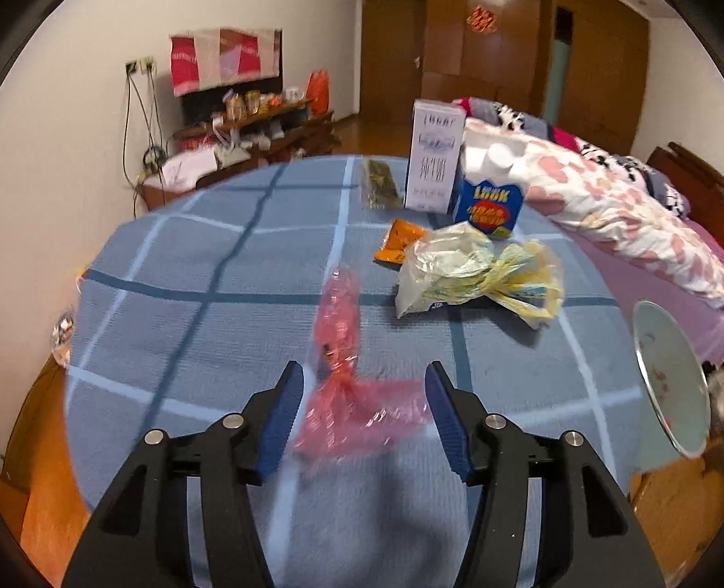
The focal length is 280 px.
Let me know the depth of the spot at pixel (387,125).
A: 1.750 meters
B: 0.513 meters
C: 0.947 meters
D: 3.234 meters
D
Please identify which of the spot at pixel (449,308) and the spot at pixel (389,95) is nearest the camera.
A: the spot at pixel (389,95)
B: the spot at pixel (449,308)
B
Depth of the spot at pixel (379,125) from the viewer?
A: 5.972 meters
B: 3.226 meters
B
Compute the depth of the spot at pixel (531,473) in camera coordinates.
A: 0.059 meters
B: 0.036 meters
A
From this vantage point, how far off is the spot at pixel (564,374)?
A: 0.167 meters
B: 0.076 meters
A
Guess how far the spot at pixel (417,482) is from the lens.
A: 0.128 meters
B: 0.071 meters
A
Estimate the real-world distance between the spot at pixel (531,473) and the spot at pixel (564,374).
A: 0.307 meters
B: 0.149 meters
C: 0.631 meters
B
